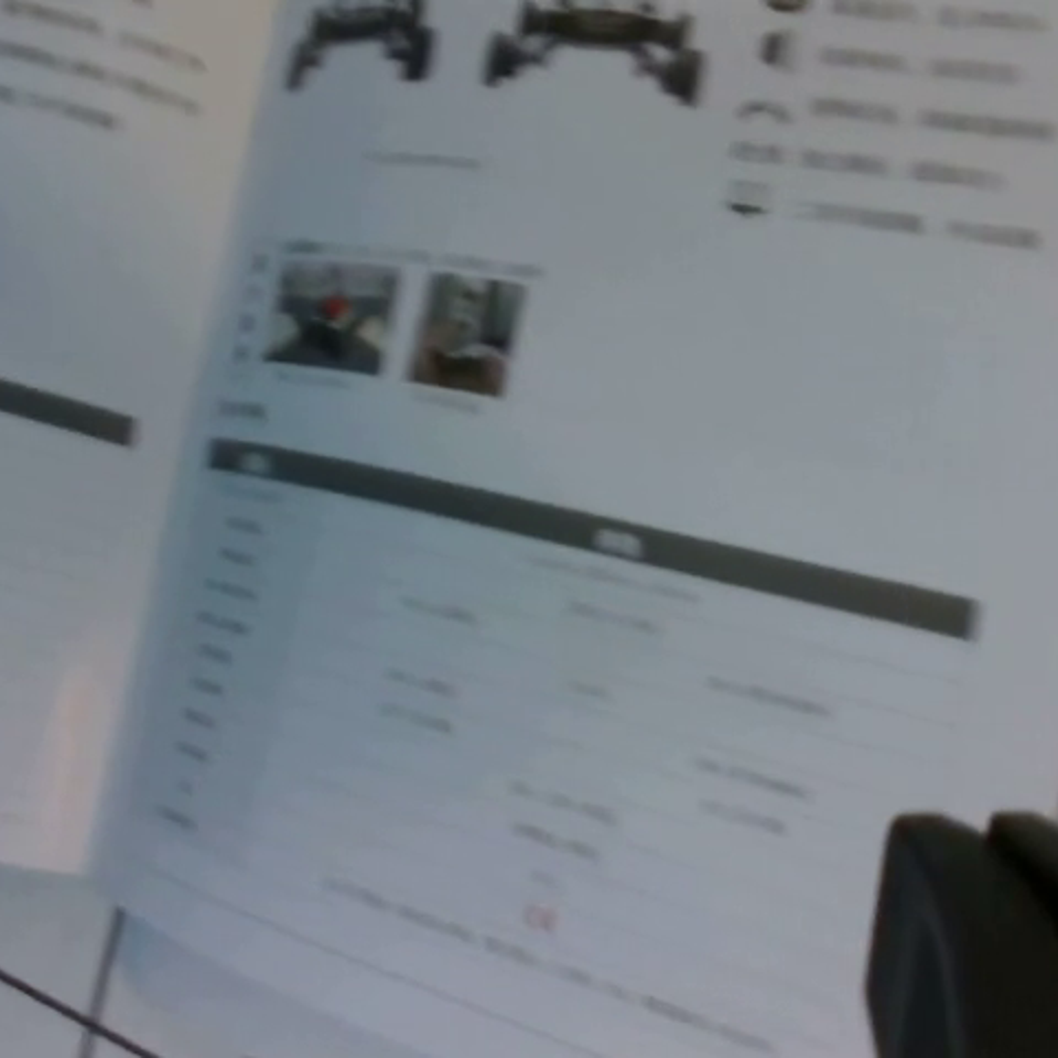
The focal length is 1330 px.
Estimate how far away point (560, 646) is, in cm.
27.8
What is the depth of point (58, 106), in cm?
33.5
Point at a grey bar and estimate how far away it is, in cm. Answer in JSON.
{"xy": [869, 596], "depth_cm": 25.9}
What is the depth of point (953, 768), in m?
0.249
